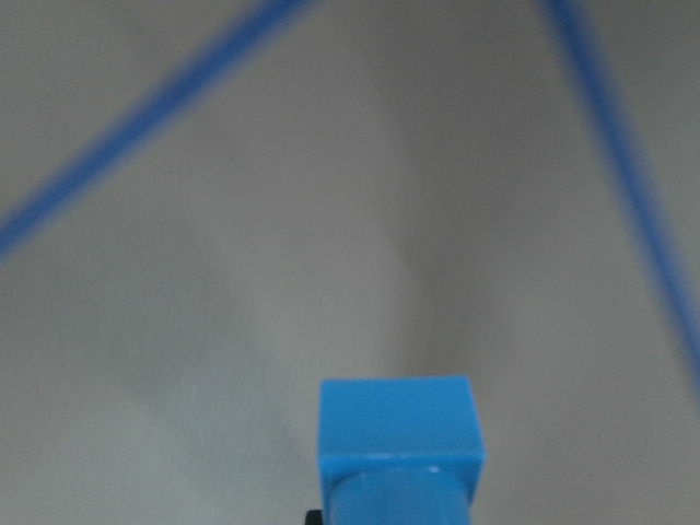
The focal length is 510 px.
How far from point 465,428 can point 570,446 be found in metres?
0.17

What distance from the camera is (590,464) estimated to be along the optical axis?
0.760 ft

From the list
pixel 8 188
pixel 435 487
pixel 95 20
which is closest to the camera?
pixel 435 487

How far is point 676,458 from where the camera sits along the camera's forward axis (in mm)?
231

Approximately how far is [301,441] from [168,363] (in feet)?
0.23

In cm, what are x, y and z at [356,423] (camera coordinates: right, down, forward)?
(0.1, 2.9, 9.4)

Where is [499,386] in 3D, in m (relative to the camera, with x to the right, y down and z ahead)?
(0.064, 0.052, 0.220)

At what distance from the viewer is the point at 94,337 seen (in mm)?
220

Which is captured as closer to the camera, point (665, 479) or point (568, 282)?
point (568, 282)

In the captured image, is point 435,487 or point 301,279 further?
point 301,279

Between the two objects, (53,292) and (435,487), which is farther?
(53,292)

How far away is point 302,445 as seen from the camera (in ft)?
0.76

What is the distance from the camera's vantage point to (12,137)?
0.631 ft

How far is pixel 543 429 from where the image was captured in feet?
0.74

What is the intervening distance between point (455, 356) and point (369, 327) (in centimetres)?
3.9

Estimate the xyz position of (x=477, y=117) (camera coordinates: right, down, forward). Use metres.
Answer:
(0.046, -0.054, 0.186)

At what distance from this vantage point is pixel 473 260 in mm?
203

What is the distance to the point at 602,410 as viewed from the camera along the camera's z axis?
0.22 metres

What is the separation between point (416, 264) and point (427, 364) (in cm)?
4.6

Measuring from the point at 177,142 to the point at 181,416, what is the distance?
0.12 metres

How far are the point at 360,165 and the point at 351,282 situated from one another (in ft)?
0.16

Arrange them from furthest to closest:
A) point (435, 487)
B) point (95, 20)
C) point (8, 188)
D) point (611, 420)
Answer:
point (611, 420) → point (8, 188) → point (95, 20) → point (435, 487)

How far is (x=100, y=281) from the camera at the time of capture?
0.21 m
